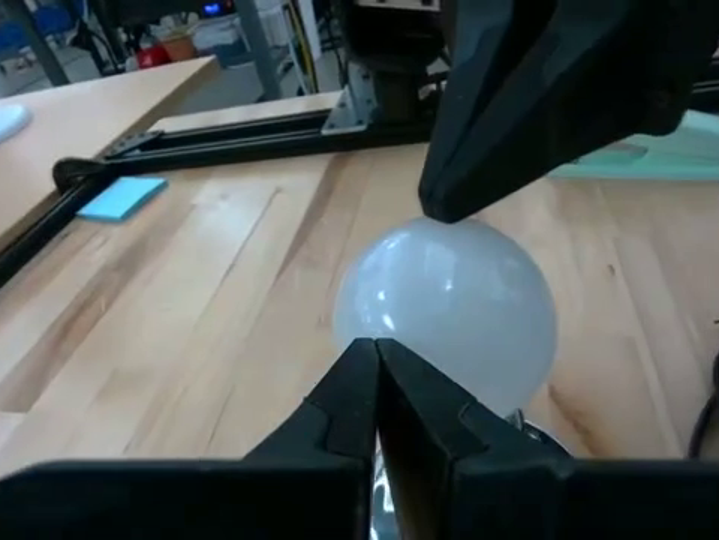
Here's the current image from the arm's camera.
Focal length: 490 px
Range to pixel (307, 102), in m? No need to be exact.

Estimated at 0.64 m.

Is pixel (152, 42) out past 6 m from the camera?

No

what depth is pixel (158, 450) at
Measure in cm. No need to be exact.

Somewhere near 27 cm.

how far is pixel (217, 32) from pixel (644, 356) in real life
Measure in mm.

Estimated: 2639 mm.

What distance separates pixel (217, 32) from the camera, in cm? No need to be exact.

Estimated at 242 cm.

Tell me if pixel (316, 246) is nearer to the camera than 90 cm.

Yes

